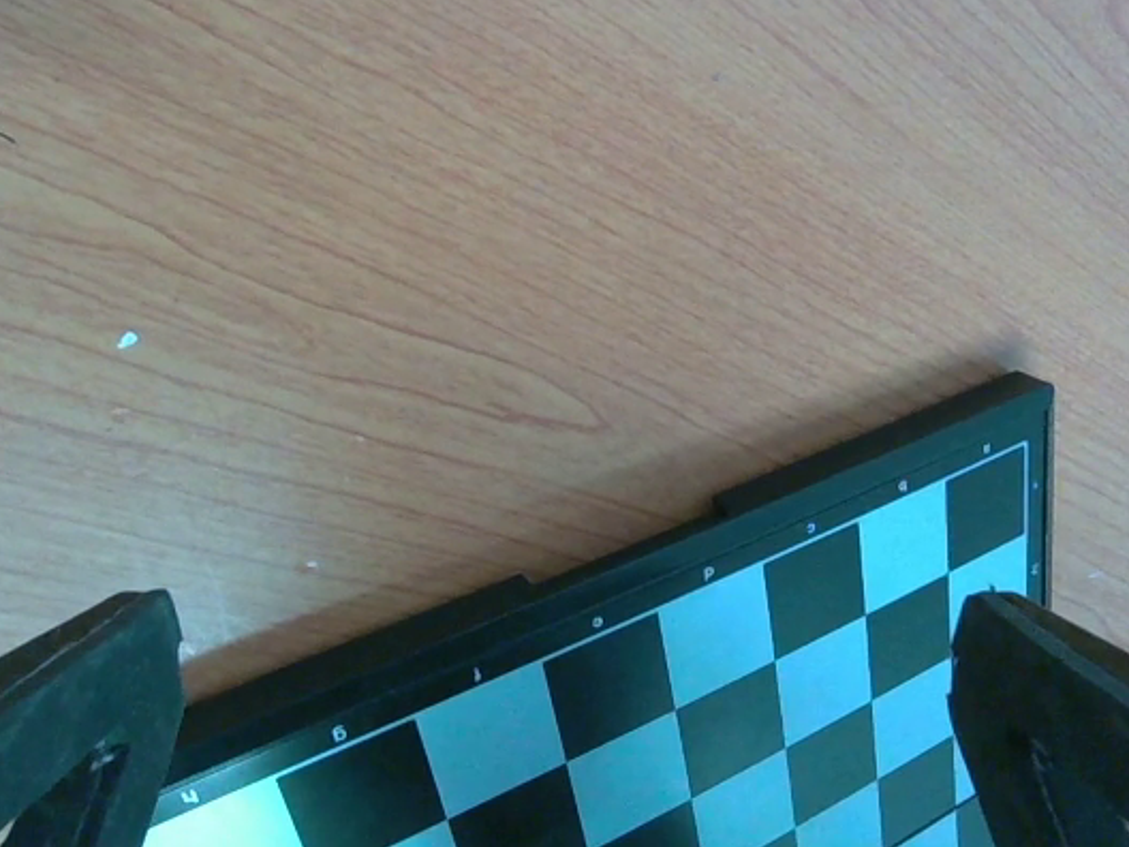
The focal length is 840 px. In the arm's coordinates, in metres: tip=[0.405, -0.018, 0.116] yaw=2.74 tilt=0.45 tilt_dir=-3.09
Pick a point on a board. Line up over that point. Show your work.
Board: at (728, 689)
Where the gripper would land: (382, 398)
Offset right in the image ≈ 0.084 m
Offset up in the image ≈ -0.088 m
Image right, in the arm's axes = (cos(yaw), sin(yaw)) = (cos(2.74), sin(2.74)) = (-0.920, 0.391)
Image up, in the arm's axes = (-sin(yaw), cos(yaw)) = (-0.391, -0.920)
Move = offset right × image right + offset up × image up = 0.084 × (-0.920, 0.391) + (-0.088) × (-0.391, -0.920) = (-0.043, 0.114) m
New position = tip + move = (0.405, -0.018) + (-0.043, 0.114) = (0.362, 0.096) m
Distance to move = √((-0.043)² + 0.114²) = 0.122 m
Lined up already (within 0.02 m)? 0.122 ≥ 0.02, so no
